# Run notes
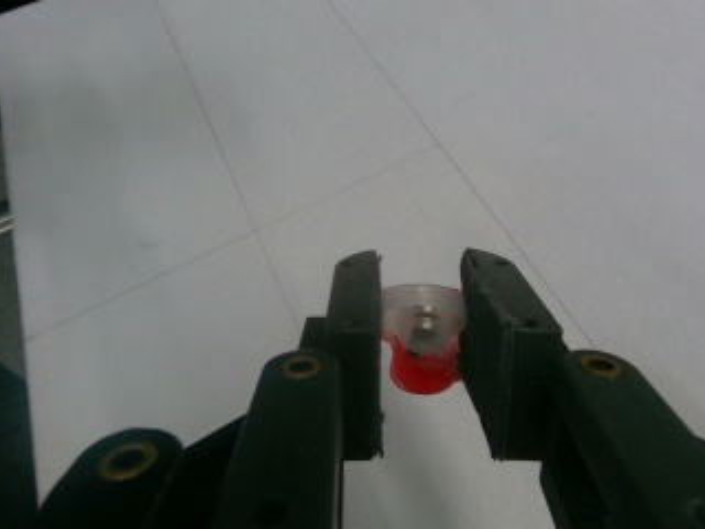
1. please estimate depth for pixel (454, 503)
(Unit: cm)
About 15.0cm.
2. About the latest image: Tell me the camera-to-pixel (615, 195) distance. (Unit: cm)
About 19.1cm.
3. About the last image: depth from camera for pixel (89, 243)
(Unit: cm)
About 22.6cm.
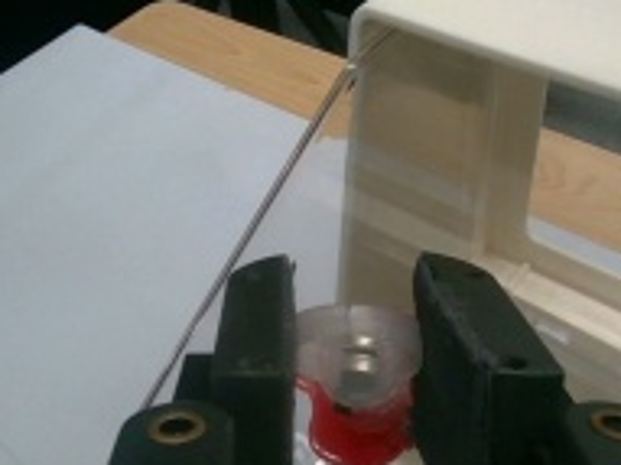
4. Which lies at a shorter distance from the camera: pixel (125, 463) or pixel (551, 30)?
Pixel (125, 463).
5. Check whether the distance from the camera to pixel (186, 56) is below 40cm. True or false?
False.
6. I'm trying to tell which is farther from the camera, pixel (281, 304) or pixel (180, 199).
Pixel (180, 199).
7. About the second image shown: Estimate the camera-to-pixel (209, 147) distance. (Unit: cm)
About 51.9cm.
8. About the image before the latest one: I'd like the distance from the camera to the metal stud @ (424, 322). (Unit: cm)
About 9.3cm.
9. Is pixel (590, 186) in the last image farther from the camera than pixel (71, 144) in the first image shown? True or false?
True.
